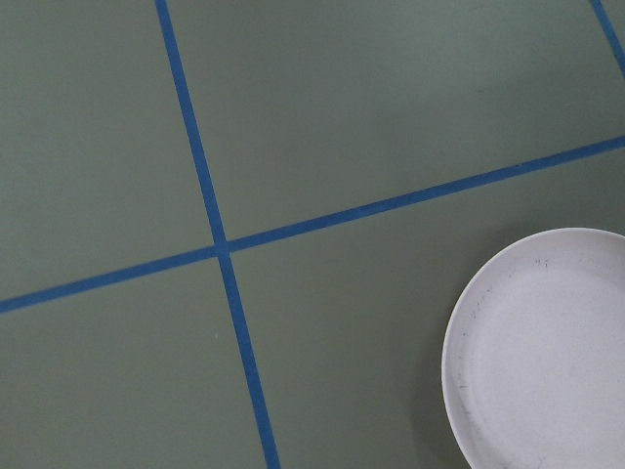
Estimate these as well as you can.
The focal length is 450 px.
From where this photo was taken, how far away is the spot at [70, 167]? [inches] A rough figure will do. Maybe 15 in.
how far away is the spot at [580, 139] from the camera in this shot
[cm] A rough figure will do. It's about 40 cm away.
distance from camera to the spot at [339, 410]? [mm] Roughly 353 mm from the viewpoint.
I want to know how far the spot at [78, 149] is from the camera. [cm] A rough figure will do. Its depth is about 38 cm.
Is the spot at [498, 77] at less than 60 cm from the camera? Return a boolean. true
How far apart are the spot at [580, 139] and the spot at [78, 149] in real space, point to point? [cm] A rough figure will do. It comes to 44 cm.
